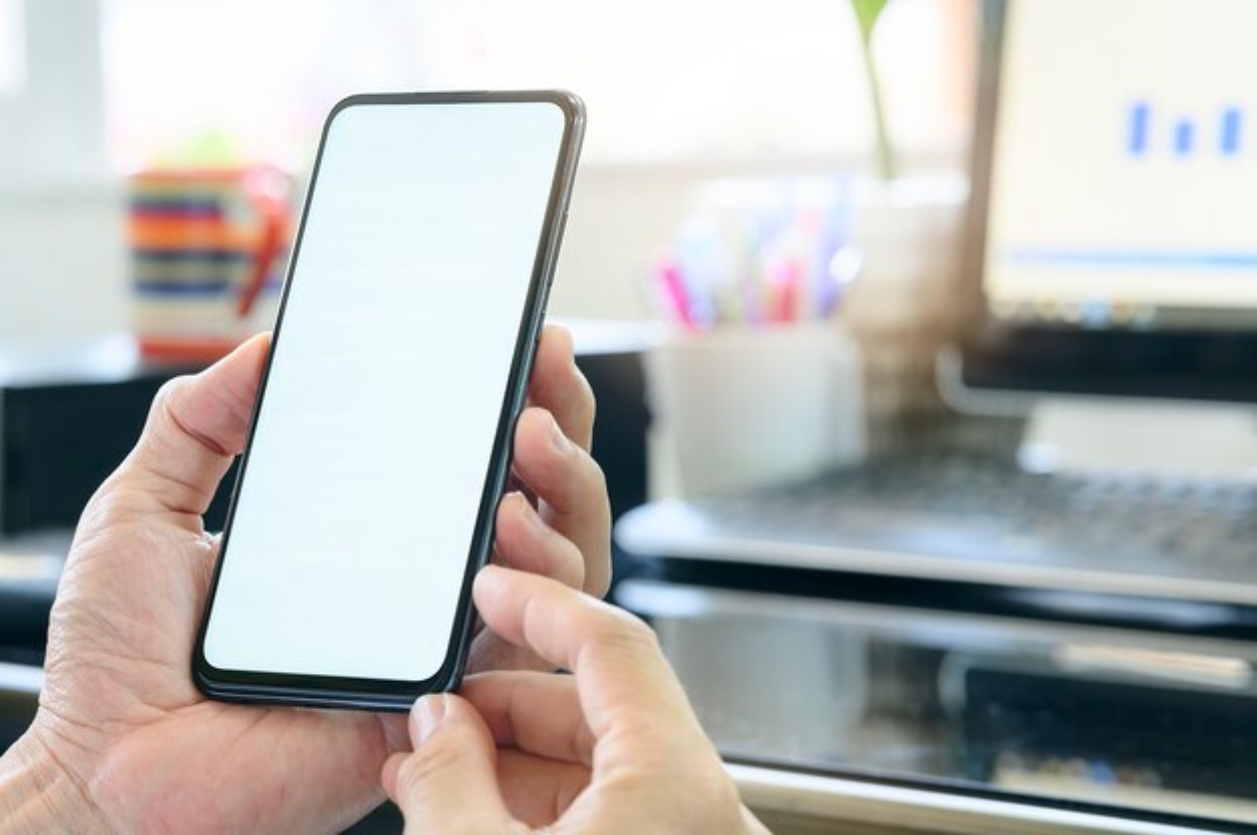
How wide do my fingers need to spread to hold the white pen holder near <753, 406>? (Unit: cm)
roughly 8.7 centimetres
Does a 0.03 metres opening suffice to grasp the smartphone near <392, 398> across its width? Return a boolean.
false
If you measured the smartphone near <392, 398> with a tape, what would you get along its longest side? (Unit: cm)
Best guess, 15.8 centimetres.
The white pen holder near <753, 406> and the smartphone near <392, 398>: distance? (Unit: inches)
It's about 15.5 inches.
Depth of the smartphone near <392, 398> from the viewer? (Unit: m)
0.623 metres.
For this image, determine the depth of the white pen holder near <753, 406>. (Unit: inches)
The white pen holder near <753, 406> sits about 39.5 inches away.
